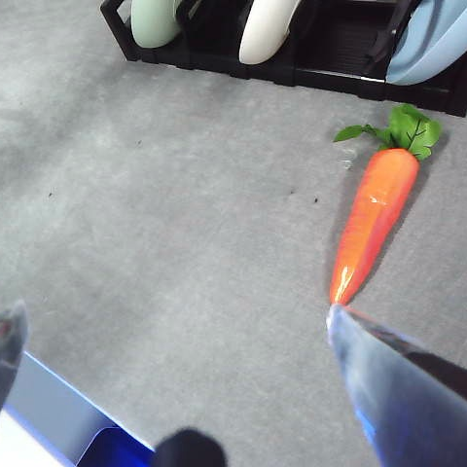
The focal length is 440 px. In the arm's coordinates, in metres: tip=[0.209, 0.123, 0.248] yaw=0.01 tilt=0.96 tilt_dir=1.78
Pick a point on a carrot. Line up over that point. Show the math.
Carrot: at (374, 218)
Where the gripper would land: (265, 431)
Gap right in the picture ≈ 0.103 m
Gap up in the picture ≈ 0.145 m
Picture right, in the arm's axes = (cos(yaw), sin(yaw)) = (cos(0.01), sin(0.01)) = (1.000, 0.010)
Picture up, in the arm's axes = (-sin(yaw), cos(yaw)) = (-0.010, 1.000)
Move = gap right × picture right + gap up × picture up = 0.103 × (1.000, 0.010) + 0.145 × (-0.010, 1.000) = (0.102, 0.146) m
Goal = tip + move = (0.209, 0.123) + (0.102, 0.146) = (0.311, 0.269) m
Distance to move = √(0.102² + 0.146²) = 0.178 m
Already lined up (within 0.02 m)? 0.178 ≥ 0.02, so no
